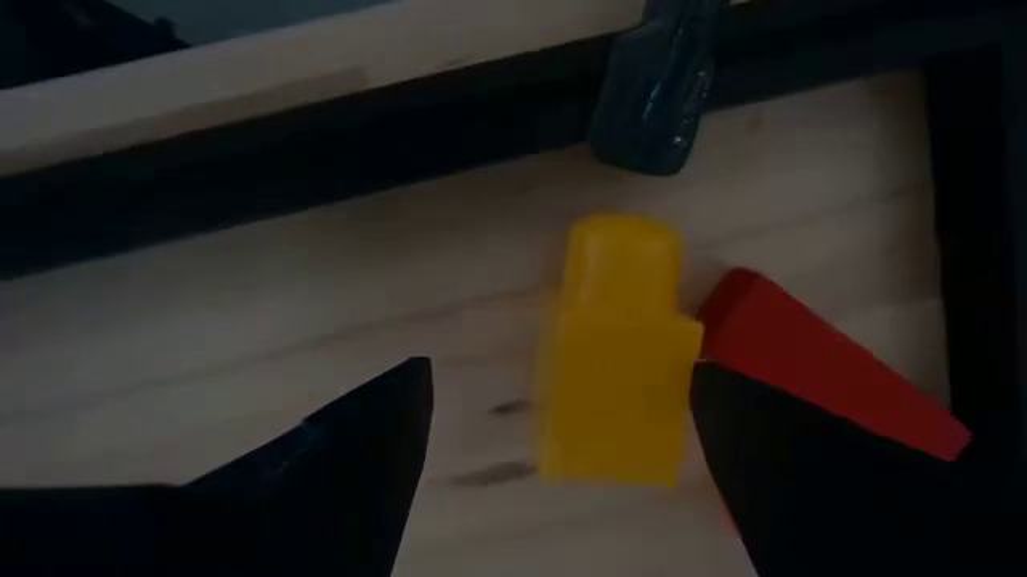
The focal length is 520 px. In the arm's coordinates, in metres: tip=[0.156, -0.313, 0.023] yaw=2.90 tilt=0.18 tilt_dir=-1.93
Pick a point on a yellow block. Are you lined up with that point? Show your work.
Yellow block: pixel (617, 356)
Spot straight below the gripper: (569, 380)
Offset right in the picture ≈ 0.009 m
Offset up in the picture ≈ 0.005 m
Picture right, in the arm's axes = (cos(yaw), sin(yaw)) = (cos(2.90), sin(2.90)) = (-0.971, 0.239)
Picture up, in the arm's axes = (-sin(yaw), cos(yaw)) = (-0.239, -0.971)
Move = offset right * picture right + offset up * picture up = 0.009 * (-0.971, 0.239) + 0.005 * (-0.239, -0.971) = (-0.010, -0.003) m
New position = tip + move = (0.156, -0.313) + (-0.010, -0.003) = (0.146, -0.316) m
Distance to move = sqrt((-0.010)^2 + (-0.003)^2) = 0.010 m
Lined up (within 0.02 m)? 0.010 < 0.02, so yes
